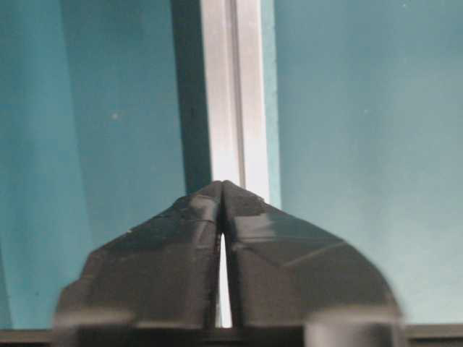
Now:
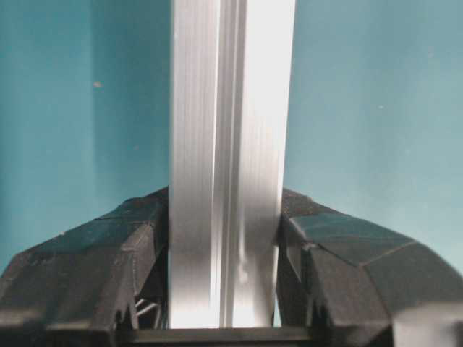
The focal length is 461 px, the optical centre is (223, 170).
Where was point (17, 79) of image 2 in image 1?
[42, 113]
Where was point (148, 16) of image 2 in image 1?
[150, 47]
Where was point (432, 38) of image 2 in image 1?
[407, 39]
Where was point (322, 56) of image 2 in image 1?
[308, 66]
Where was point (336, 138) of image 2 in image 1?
[329, 138]
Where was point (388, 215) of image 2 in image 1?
[385, 203]
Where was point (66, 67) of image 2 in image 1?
[84, 99]
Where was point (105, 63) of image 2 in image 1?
[117, 92]
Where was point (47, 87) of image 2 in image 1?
[68, 118]
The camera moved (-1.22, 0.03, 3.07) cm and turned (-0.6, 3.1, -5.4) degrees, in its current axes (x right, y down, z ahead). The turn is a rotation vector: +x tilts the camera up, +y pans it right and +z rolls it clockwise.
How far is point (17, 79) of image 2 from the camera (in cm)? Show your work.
In image 1: (42, 113)
Lens distortion: small
Without the rotation = (42, 113) rotated by (0.6, -3.1, 5.4) degrees = (19, 88)
Parallax in y = 88 − 79 = 9 px, too small to triangulate
Depth by eye ≈ 26.3 cm
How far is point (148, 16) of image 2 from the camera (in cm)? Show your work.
In image 1: (150, 47)
Lens distortion: small
Without the rotation = (150, 47) rotated by (0.6, -3.1, 5.4) degrees = (136, 33)
Parallax in y = 33 − 16 = 17 px
Pixels from centre = 33 − 170 = -137 px
Depth = (focal length × move down − pixels from centre × move ahead) / parallax = (461 × 0.03 − (-137) × 3.07) / 17 = (13.83 − (-420.59)) / 17 = 434.42 / 17 = 25.6 cm
